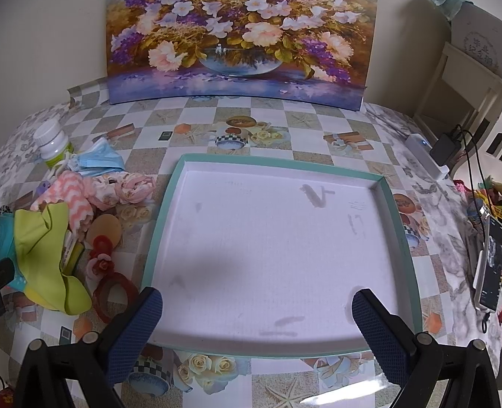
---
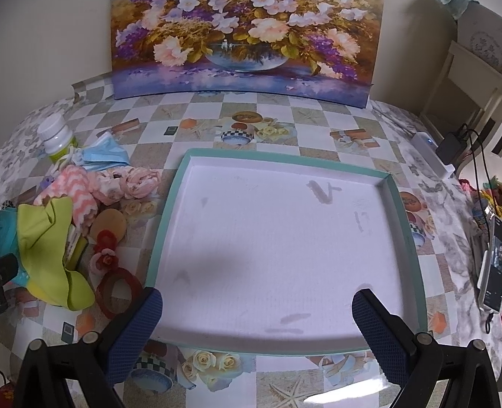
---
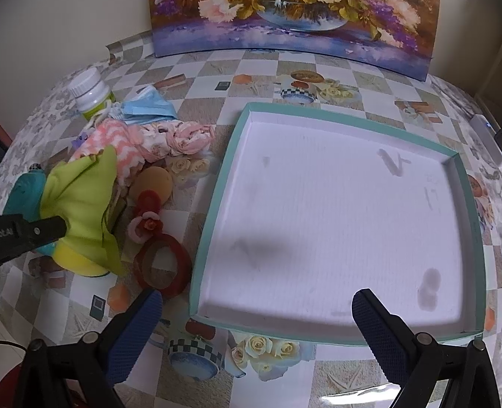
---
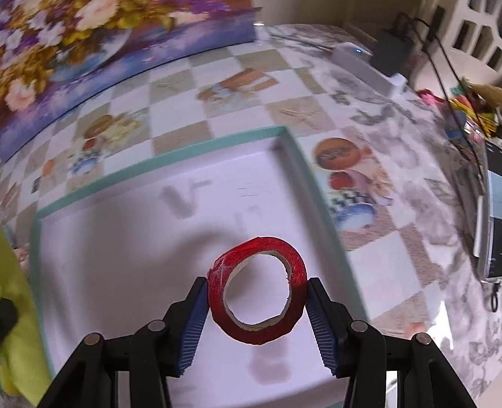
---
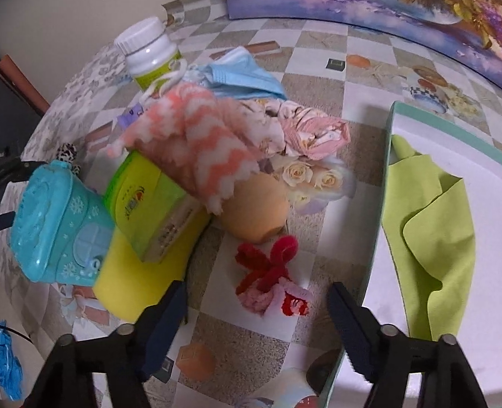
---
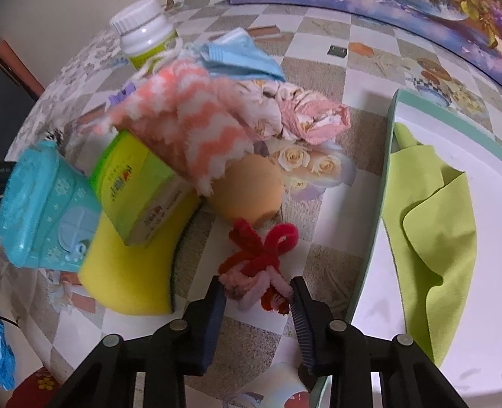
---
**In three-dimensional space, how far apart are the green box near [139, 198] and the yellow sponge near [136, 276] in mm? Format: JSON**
{"answer_mm": 49}

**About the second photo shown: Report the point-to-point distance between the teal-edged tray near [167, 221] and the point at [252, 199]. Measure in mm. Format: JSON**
{"answer_mm": 106}

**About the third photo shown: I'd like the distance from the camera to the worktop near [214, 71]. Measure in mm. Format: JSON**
{"answer_mm": 347}

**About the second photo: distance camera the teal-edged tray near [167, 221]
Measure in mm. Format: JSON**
{"answer_mm": 236}

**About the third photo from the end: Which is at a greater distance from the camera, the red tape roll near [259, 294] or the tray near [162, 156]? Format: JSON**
{"answer": "tray"}

